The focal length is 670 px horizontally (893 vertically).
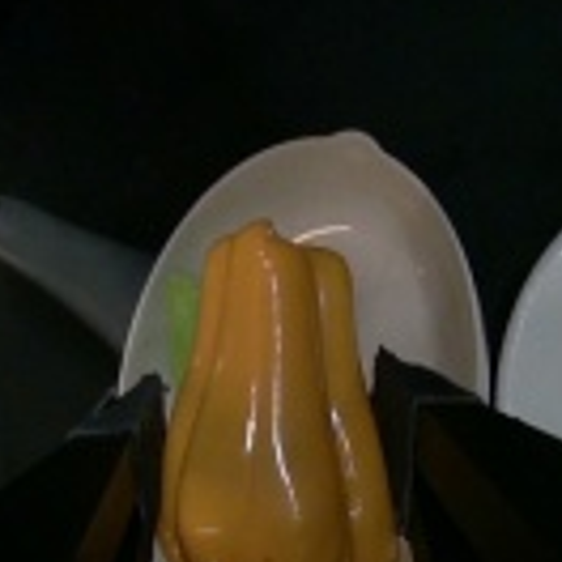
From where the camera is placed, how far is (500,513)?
8.9cm

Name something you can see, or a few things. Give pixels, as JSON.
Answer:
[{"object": "pan", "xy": [393, 206]}, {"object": "yellow-orange squash", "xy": [278, 419]}]

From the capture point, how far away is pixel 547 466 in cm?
9.5

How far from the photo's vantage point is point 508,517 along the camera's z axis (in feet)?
0.284

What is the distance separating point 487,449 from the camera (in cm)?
10.1

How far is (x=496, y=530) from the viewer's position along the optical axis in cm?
9.0

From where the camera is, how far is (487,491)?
0.092 m

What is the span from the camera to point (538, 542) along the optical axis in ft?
0.262
